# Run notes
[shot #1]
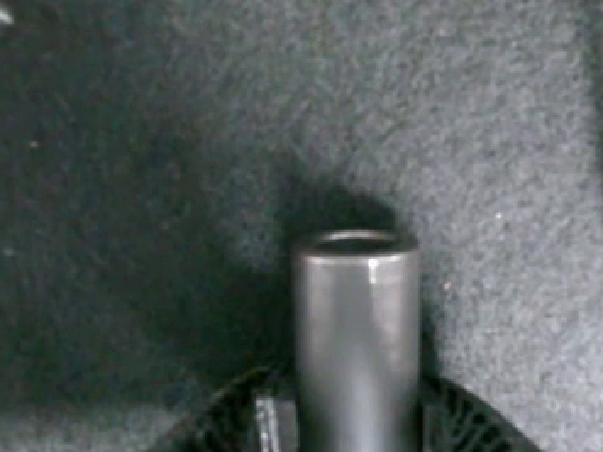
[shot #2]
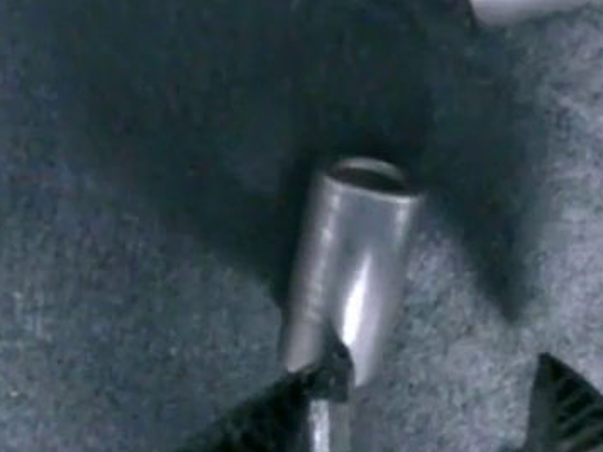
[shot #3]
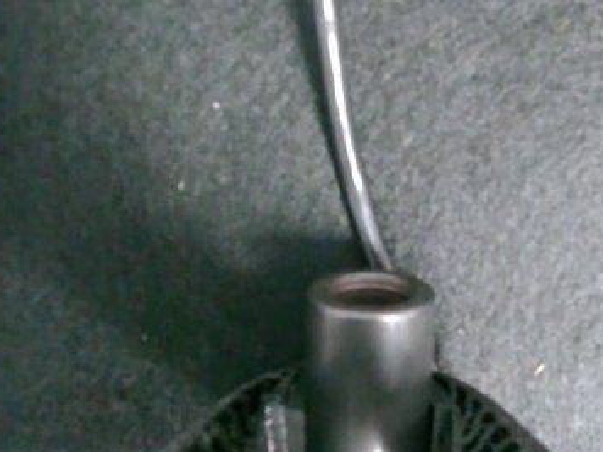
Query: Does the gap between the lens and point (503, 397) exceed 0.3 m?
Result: No
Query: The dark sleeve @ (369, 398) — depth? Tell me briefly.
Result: Depth: 0.105 m.
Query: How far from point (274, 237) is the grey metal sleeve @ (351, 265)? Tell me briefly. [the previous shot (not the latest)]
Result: Just about 0.022 m.
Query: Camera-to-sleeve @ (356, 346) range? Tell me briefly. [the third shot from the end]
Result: About 0.106 m.
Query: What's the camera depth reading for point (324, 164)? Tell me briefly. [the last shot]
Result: Point (324, 164) sits about 0.125 m away.
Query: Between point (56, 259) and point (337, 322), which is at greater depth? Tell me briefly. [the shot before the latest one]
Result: It's point (56, 259).
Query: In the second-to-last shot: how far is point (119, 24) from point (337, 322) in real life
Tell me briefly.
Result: About 0.065 m.
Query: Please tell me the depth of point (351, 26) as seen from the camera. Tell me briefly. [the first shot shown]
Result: It's roughly 0.118 m from the lens.
